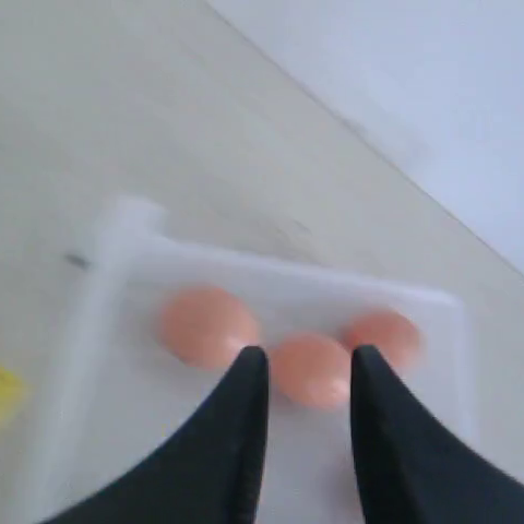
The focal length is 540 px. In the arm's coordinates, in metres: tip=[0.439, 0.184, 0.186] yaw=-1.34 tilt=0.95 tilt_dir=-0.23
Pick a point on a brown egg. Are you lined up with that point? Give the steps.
Brown egg: pixel (205, 326)
Where the gripper would land if lowered vertically: (99, 449)
Offset right in the picture ≈ 0.033 m
Offset up in the picture ≈ 0.059 m
Picture right, in the arm's axes = (cos(yaw), sin(yaw)) = (cos(-1.34), sin(-1.34)) = (0.229, -0.973)
Picture up, in the arm's axes = (-sin(yaw), cos(yaw)) = (0.973, 0.229)
Move = offset right × picture right + offset up × picture up = 0.033 × (0.229, -0.973) + 0.059 × (0.973, 0.229) = (0.065, -0.019) m
New position = tip + move = (0.439, 0.184) + (0.065, -0.019) = (0.504, 0.165) m
Distance to move = √(0.065² + (-0.019)²) = 0.068 m
Lined up (within 0.02 m)? 0.068 ≥ 0.02, so no
